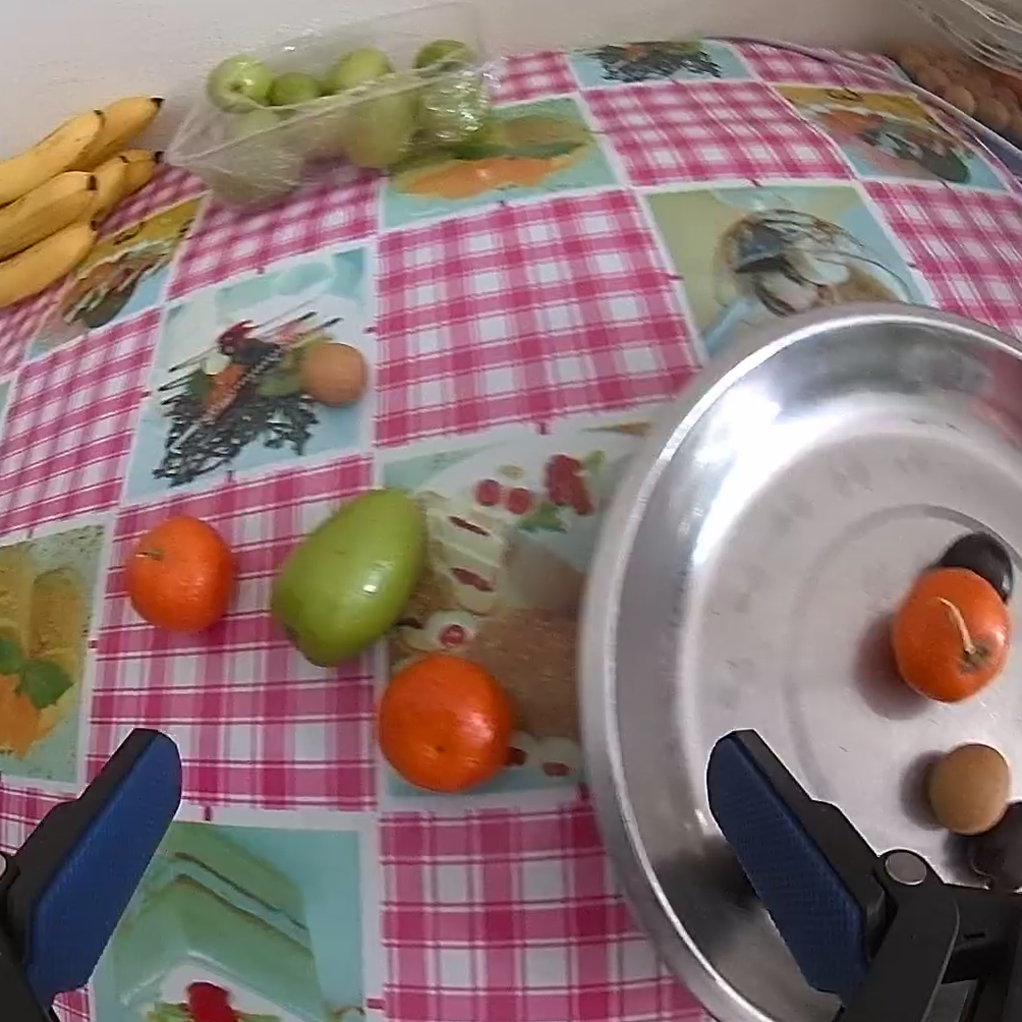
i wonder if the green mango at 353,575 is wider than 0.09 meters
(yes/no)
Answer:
No.
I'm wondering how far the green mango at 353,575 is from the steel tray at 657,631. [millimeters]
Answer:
Roughly 86 millimeters in a straight line.
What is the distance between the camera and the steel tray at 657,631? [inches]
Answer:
Maybe 6.4 inches.
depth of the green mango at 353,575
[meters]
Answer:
Roughly 0.174 meters from the viewpoint.
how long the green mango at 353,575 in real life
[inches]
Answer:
Maybe 2.2 inches.
